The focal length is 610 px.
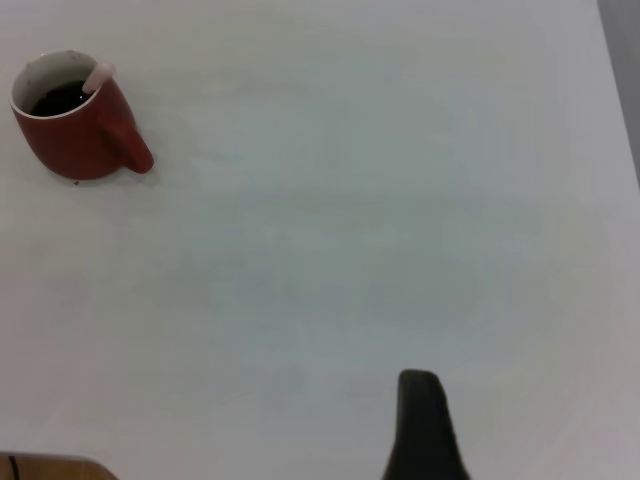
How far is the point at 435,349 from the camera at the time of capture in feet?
1.628

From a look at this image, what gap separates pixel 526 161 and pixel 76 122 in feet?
1.346

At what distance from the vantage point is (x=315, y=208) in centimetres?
56.1

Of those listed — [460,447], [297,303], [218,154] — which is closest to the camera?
[460,447]

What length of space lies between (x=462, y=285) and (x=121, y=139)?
0.325 meters

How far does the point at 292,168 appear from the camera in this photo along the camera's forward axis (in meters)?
0.583

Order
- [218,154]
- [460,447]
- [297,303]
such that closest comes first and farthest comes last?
[460,447] < [297,303] < [218,154]

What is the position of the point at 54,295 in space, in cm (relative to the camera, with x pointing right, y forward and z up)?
(-22.0, 52.0, -4.3)

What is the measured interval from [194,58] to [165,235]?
21.7cm

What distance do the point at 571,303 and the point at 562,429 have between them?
0.353 ft

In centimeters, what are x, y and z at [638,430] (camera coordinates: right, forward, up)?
(24.6, 46.5, -14.1)

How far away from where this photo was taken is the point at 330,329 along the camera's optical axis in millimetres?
504

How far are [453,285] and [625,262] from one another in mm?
153

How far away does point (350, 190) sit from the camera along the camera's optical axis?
1.871ft

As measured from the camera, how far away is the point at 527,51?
0.656 meters

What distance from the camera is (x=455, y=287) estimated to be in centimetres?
52.3

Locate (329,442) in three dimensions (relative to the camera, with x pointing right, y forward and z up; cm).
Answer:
(1.1, 46.1, -14.9)

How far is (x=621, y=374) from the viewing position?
0.487 m

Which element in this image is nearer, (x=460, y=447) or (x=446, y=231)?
(x=460, y=447)

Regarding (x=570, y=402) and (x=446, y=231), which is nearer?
(x=570, y=402)

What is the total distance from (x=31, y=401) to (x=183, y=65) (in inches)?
14.34

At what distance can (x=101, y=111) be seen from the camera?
52.4cm

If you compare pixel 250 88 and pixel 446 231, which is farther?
pixel 250 88
